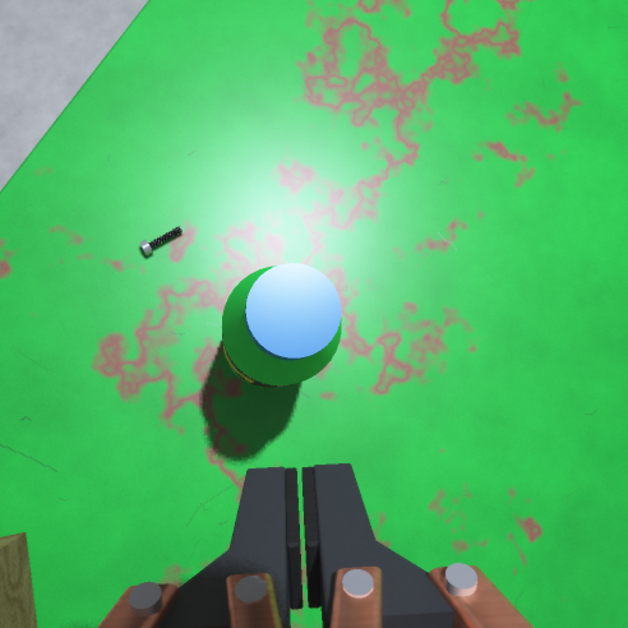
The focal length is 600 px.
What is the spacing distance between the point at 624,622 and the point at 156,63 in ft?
1.290

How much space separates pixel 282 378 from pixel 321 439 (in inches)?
4.10

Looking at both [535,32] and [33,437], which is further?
[535,32]

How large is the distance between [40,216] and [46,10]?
121.3cm

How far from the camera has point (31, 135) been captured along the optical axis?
123.0 cm

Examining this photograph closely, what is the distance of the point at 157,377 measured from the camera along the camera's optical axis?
30.3 cm

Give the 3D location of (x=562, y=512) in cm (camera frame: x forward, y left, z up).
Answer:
(32.4, -13.4, -10.7)

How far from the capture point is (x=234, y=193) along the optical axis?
321 mm

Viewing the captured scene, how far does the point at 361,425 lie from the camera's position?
31.4cm

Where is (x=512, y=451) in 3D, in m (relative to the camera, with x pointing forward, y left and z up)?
(0.324, -0.108, -0.074)

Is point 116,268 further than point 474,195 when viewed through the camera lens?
No

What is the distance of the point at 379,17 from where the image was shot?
13.67 inches

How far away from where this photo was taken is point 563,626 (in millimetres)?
316

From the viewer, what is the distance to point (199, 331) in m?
0.309

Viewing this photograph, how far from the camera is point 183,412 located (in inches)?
11.90

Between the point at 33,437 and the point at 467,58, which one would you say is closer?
the point at 33,437

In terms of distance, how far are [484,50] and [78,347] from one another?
28.5cm

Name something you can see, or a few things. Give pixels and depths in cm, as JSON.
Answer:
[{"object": "bolt", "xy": [158, 240], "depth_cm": 30.7}, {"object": "bottle", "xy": [281, 326], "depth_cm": 18.5}]
